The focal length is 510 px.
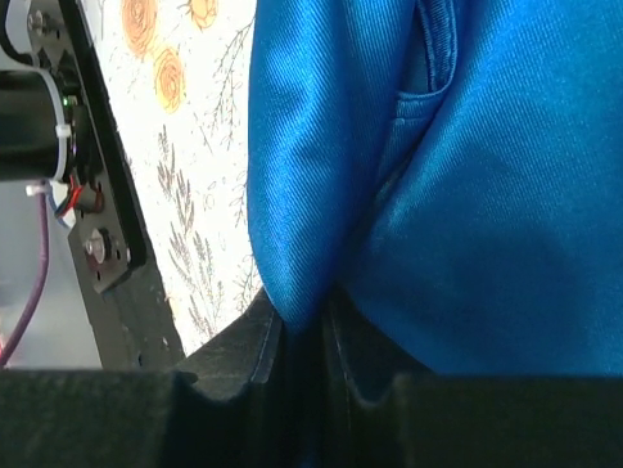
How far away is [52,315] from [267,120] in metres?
0.39

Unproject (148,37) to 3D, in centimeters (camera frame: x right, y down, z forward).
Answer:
(-7.2, -8.7, 22.0)

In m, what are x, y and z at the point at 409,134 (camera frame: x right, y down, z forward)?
(0.022, -0.022, 0.113)

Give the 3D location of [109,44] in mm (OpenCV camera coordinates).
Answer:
(-103, -96, 252)

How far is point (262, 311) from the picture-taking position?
0.11 m

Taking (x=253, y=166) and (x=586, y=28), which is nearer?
(x=586, y=28)

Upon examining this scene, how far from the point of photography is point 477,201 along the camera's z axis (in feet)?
0.35

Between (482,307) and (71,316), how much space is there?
344 mm

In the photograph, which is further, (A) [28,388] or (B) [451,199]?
(B) [451,199]

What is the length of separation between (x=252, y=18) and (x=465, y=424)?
6.22 inches

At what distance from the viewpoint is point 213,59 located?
7.22 inches

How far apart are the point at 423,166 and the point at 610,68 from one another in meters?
0.04

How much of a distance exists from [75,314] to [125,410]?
1.231 ft

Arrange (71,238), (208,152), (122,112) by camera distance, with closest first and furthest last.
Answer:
(208,152) → (122,112) → (71,238)

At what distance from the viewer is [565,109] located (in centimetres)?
9.3

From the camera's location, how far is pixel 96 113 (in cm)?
27.4

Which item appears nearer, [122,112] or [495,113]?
[495,113]

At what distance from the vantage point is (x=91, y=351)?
348 mm

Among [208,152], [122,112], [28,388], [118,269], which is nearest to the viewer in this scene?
[28,388]

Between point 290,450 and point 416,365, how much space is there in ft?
0.14

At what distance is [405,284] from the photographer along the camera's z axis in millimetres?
122

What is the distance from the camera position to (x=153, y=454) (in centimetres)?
3.5

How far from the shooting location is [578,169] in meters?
0.09
